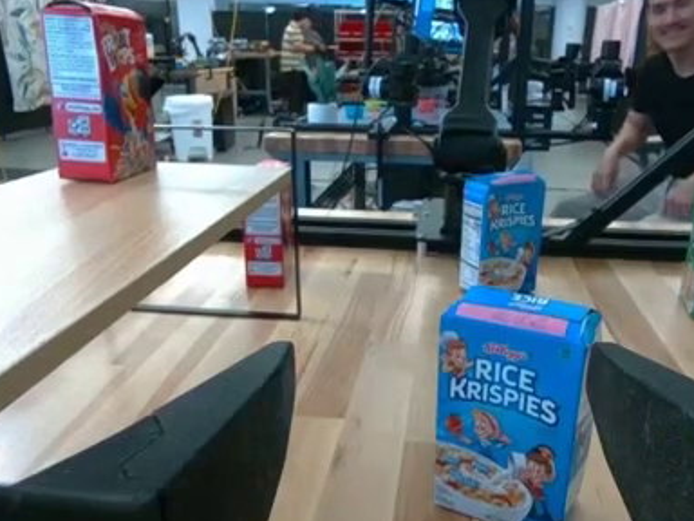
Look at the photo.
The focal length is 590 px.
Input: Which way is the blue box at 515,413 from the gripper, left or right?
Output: Right.
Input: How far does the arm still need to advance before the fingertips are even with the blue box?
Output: 15.4 centimeters.
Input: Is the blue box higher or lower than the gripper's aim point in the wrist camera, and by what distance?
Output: Down: 11.2 centimeters.
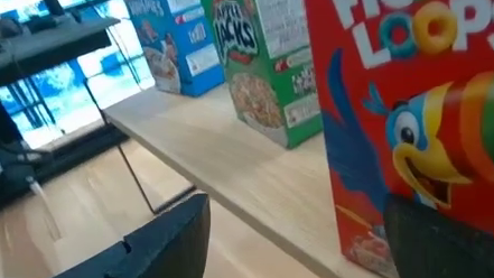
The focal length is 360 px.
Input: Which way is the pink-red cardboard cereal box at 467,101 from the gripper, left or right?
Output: Right.
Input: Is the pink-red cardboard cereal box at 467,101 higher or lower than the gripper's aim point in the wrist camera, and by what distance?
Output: Up: 3.7 centimeters.
